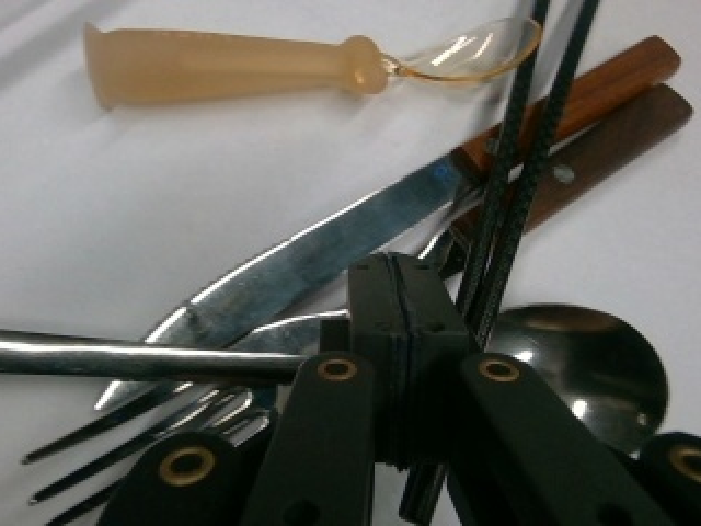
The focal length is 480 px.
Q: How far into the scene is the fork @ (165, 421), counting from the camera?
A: 0.100 m.
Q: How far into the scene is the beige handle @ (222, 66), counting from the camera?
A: 0.125 m.
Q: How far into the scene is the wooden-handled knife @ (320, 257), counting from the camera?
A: 0.120 m.
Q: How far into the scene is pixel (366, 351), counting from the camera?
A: 0.078 m.
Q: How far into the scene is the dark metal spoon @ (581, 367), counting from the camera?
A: 0.105 m.
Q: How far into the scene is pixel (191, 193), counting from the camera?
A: 0.126 m.
